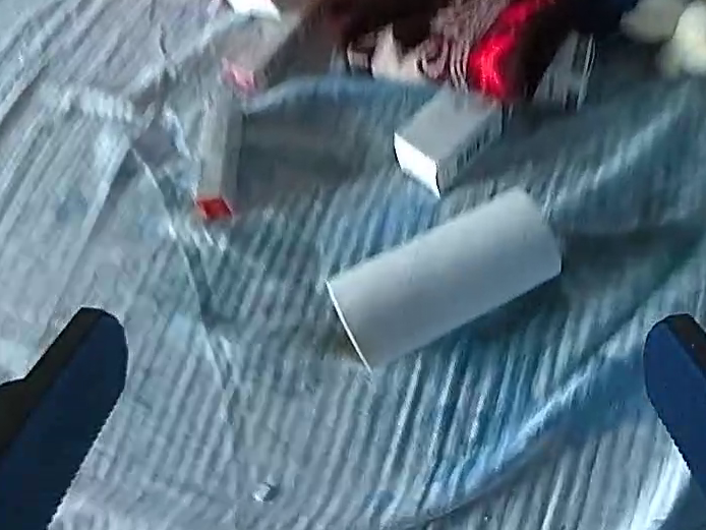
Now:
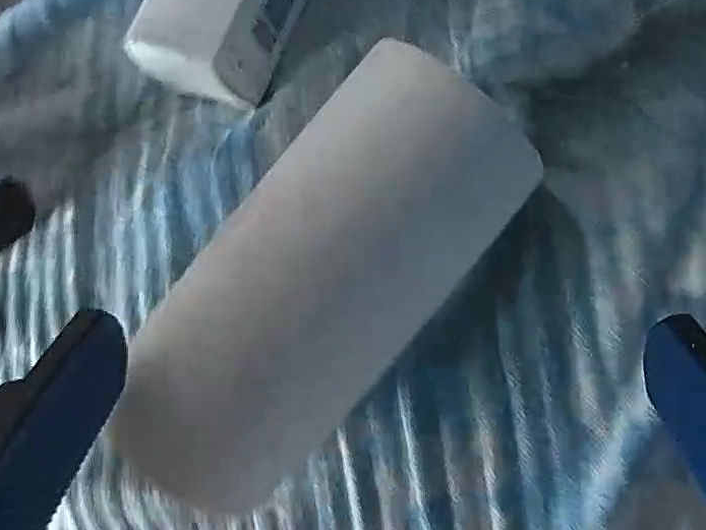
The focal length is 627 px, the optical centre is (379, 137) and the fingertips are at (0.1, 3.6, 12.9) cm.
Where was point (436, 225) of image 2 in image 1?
[498, 278]
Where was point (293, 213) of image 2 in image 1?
[434, 248]
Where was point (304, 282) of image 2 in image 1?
[425, 281]
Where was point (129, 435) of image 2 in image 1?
[309, 317]
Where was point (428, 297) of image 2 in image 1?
[479, 309]
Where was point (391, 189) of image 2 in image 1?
[485, 254]
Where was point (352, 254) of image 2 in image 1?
[454, 276]
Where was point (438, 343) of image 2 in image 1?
[482, 331]
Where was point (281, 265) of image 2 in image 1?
[417, 269]
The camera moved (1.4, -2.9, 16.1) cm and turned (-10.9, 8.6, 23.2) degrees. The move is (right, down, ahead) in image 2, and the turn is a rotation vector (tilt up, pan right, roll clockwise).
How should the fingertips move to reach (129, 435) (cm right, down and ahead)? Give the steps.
Same point in image 1: (309, 317)
Lens distortion: too large to triangulate
Depth by eye ~ 10.9 cm
Right of the camera ~ -5.0 cm
Down from the camera ~ 6.0 cm
From the fingertips = (right, down, depth) - fingertips = (-5.0, 6.0, 10.9) - (0.1, 3.6, 12.9) = (-5.1, 2.4, -2.0) cm
Between the fingers? no
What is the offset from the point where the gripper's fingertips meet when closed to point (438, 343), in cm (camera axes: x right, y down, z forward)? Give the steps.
Same point in image 1: (482, 331)
Lens distortion: small
Without the rotation = (482, 331) rotated by (10.9, -8.6, -23.2) degrees = (428, 172)
Parallax in y = 172 - 343 = -171 px
Pixels from centre = 172 - 137 = 35 px
Depth = (focal length * move down - pixels from centre * move ahead) / parallax = (627 * (-2.9) - 35 * 16.1) / (-171) = (-1818.3 - 563.5) / (-171) = -2381.8 / (-171) = 13.9 cm
Right of the camera ~ 1.4 cm
Down from the camera ~ 4.8 cm
From the fingertips = (right, down, depth) - fingertips = (1.4, 4.8, 13.9) - (0.1, 3.6, 12.9) = (1.3, 1.2, 1.0) cm
Between the fingers? maybe
